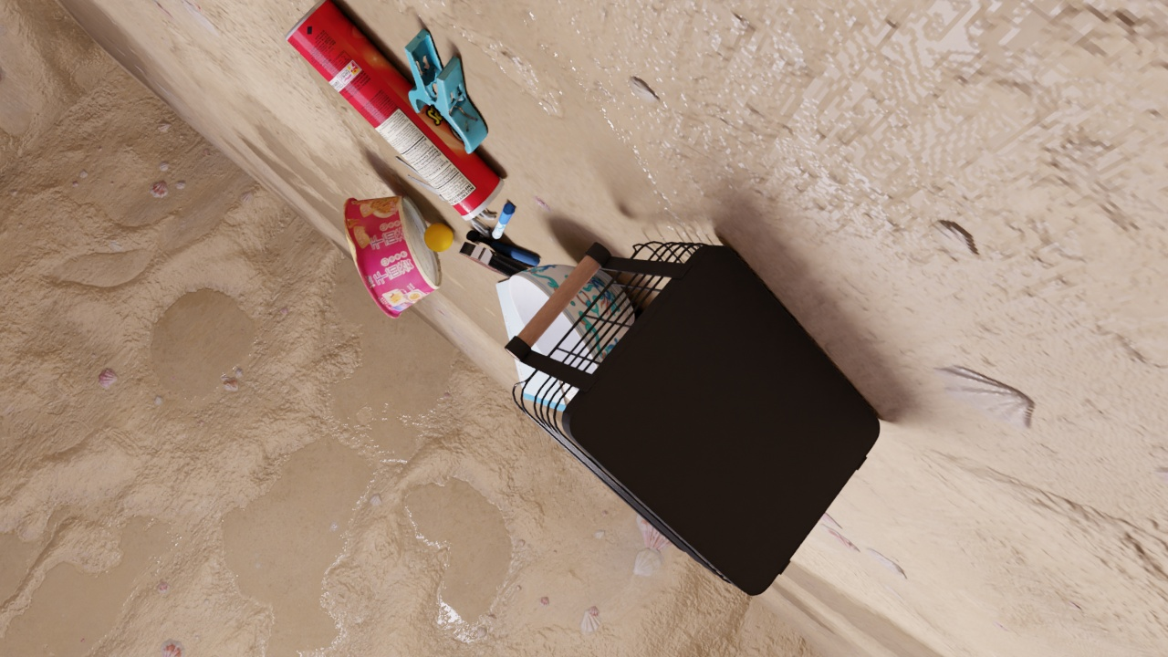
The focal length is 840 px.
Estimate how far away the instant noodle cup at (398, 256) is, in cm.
116.8
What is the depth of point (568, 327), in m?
0.770
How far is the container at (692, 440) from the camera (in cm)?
62.0
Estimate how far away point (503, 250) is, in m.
0.992
